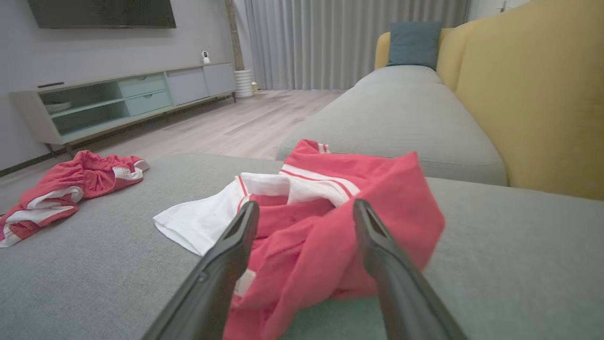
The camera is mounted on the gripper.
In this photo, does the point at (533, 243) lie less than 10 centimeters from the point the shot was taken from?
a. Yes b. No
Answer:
b
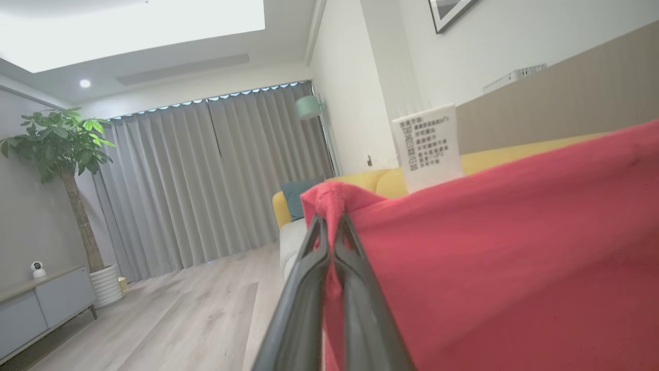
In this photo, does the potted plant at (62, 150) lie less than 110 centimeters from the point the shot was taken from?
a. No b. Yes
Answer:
a
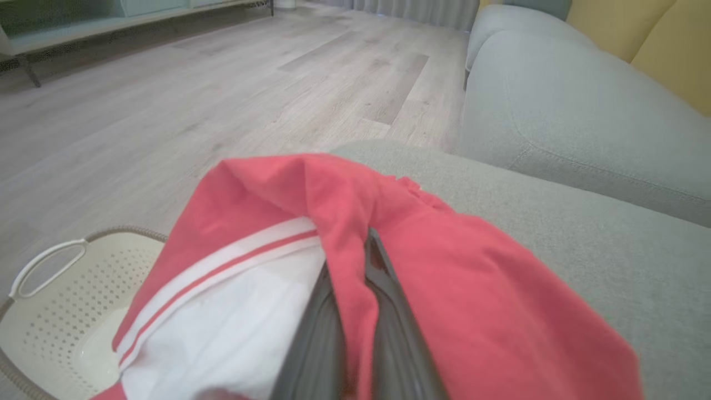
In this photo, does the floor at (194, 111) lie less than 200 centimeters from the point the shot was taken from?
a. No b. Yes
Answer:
b
